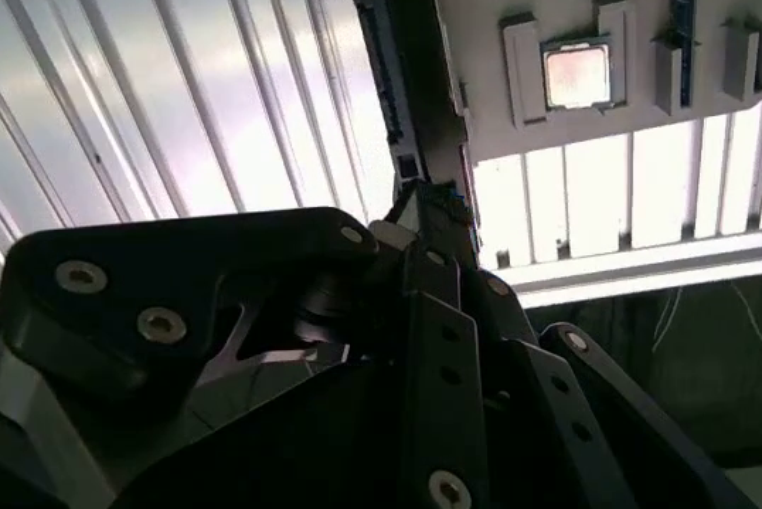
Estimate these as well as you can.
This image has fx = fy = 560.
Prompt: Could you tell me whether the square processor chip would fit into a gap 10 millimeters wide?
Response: no

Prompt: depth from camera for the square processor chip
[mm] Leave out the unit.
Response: 291

